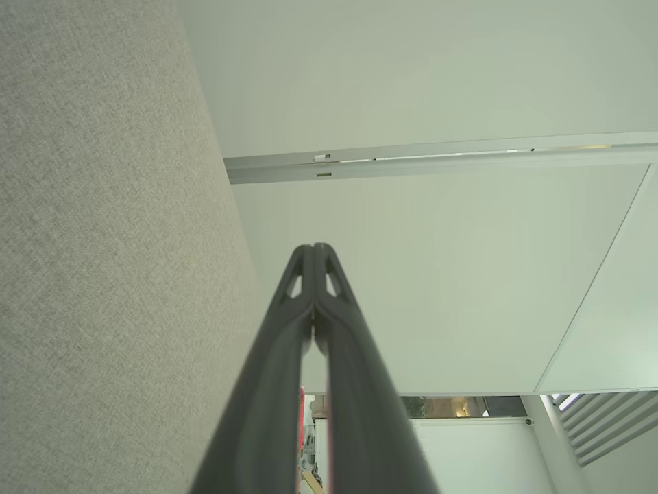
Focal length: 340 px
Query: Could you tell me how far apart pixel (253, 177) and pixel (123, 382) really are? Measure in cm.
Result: It's about 63.1 cm.
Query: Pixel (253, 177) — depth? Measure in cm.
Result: It's about 78.4 cm away.
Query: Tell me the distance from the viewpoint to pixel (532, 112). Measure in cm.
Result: It's 67.5 cm away.
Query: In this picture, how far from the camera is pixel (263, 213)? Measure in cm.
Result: It's 84.5 cm away.
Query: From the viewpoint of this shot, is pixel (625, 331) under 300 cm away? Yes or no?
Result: yes
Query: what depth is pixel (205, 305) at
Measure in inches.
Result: It's about 13.0 in away.
